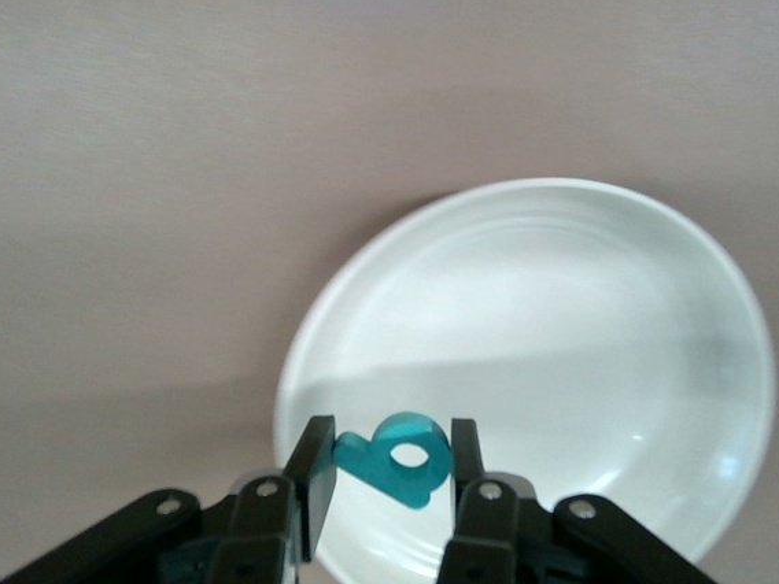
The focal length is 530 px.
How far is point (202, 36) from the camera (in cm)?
19.2
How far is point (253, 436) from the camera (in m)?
0.225
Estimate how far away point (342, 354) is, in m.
0.210
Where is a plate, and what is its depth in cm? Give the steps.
Position in the image: (561, 313)
Edge pixels: (321, 294), (773, 401)
Span in pixels = √((773 − 321)² + (401 − 294)²) = 464 px
True span ≈ 18.8 cm
Distance from the camera = focal length × true span / span in pixels = 530 × 18.8 / 464 = 21.5 cm
